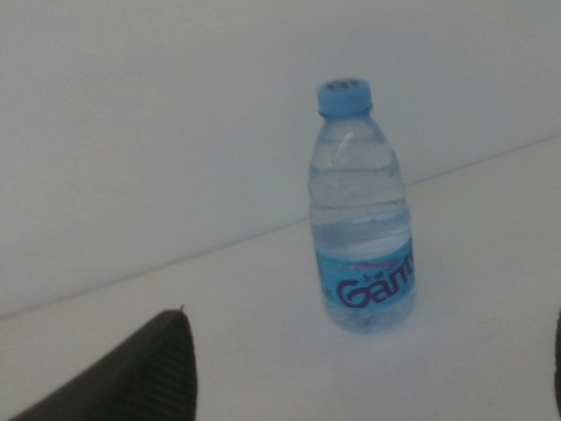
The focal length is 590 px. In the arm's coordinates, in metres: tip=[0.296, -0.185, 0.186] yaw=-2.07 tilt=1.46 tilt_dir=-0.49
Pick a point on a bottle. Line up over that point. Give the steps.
Bottle: pixel (361, 217)
Spot straight below the gripper: below the picture
Gap right in the picture ~ -0.007 m
Gap up in the picture ~ 0.224 m
Picture right, in the arm's axes = (cos(yaw), sin(yaw)) = (cos(-2.07), sin(-2.07)) = (-0.479, -0.878)
Picture up, in the arm's axes = (-sin(yaw), cos(yaw)) = (0.878, -0.479)
Move = gap right * picture right + gap up * picture up = -0.007 * (-0.479, -0.878) + 0.224 * (0.878, -0.479) = (0.200, -0.101) m
Goal = tip + move = (0.296, -0.185) + (0.200, -0.101) = (0.496, -0.286) m
Distance to move = sqrt(0.200**2 + (-0.101)**2) = 0.224 m
Already lined up (within 0.02 m)? 0.224 >= 0.02, so no
